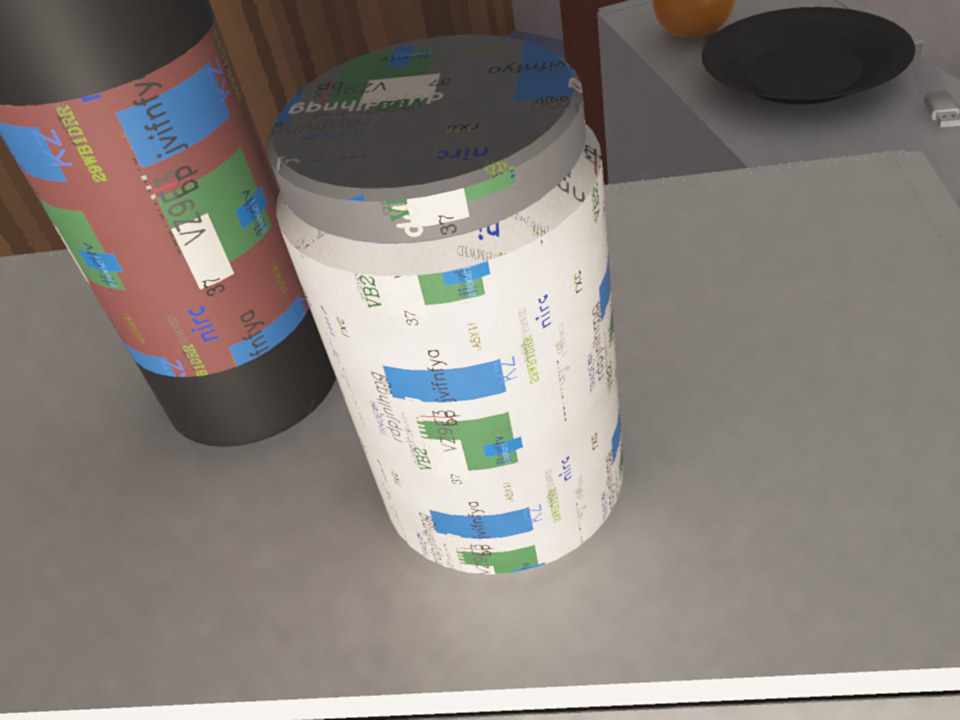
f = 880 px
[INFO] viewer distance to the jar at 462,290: 8.0 in
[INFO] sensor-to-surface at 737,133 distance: 23.9 in
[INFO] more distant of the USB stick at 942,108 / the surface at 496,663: the USB stick at 942,108
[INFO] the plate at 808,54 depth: 26.0 in
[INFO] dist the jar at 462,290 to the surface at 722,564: 5.4 in
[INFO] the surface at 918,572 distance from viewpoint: 10.6 in
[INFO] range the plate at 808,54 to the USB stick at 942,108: 4.8 in
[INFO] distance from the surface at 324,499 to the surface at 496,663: 3.7 in
